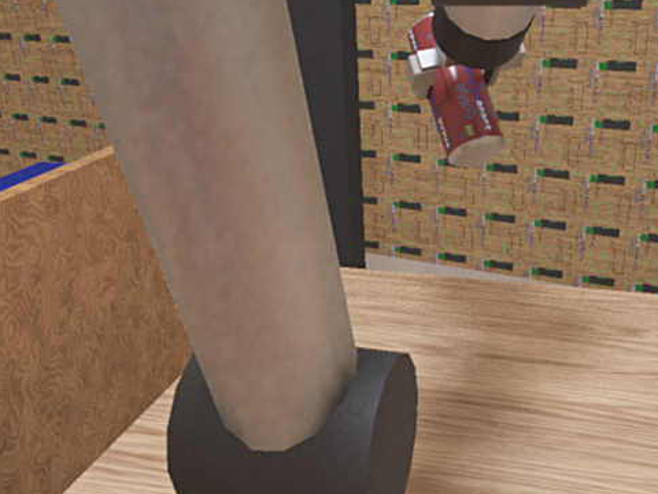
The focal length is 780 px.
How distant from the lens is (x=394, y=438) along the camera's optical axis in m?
0.384

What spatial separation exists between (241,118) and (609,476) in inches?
17.89

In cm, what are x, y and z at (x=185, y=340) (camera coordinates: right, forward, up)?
(-18.3, 101.9, -12.1)

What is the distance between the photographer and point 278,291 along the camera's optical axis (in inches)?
11.85

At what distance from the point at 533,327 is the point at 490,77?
27.9cm

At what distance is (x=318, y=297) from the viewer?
0.317 m

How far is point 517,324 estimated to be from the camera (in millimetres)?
816

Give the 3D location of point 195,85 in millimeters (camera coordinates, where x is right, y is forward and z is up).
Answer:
(-41, 246, 50)

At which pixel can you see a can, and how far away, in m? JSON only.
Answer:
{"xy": [459, 107], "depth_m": 0.660}

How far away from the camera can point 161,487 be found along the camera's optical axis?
0.603m

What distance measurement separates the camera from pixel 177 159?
0.858 feet

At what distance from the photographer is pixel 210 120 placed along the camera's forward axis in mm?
253

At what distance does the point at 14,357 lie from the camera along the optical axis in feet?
2.391
